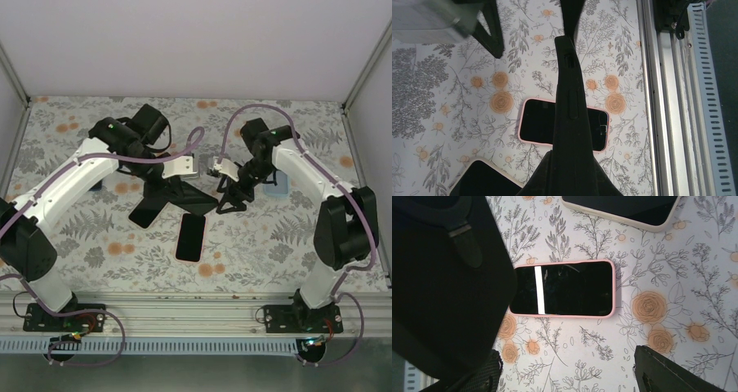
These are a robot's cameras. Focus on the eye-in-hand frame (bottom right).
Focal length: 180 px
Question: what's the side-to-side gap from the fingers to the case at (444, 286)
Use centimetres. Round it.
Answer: 4 cm to the left

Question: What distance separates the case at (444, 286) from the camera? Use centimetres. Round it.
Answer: around 6 cm

